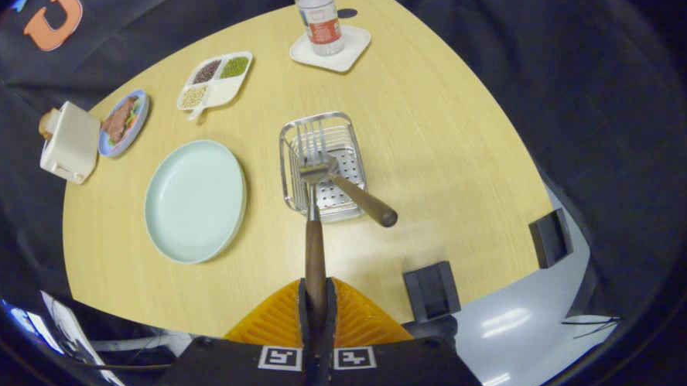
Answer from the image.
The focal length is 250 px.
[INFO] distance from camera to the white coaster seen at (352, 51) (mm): 382
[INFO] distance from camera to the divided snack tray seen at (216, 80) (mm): 399
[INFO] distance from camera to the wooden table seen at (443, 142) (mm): 315
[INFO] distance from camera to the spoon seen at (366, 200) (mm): 163
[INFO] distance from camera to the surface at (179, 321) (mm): 272
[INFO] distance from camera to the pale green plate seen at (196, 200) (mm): 334
